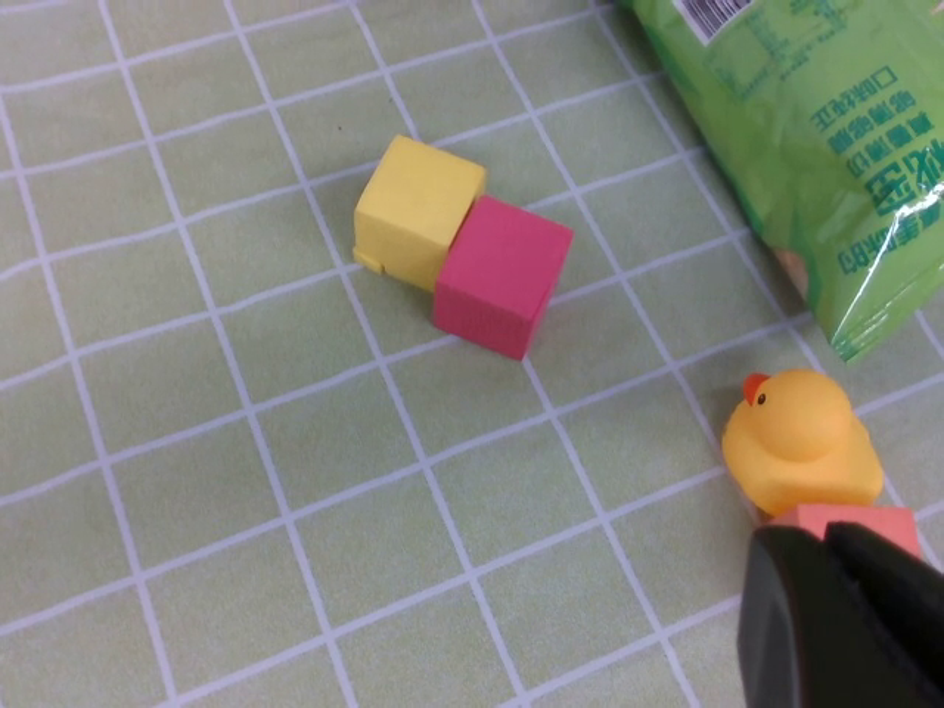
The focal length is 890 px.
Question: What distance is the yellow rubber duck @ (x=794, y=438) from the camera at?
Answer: I'd say 11.1 inches.

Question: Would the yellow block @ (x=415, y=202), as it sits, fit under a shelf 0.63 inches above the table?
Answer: no

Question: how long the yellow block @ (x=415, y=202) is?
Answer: Roughly 2.0 inches.

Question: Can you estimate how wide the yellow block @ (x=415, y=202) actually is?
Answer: Around 1.4 inches across.

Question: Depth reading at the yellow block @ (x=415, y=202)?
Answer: It's roughly 12.2 inches from the lens.

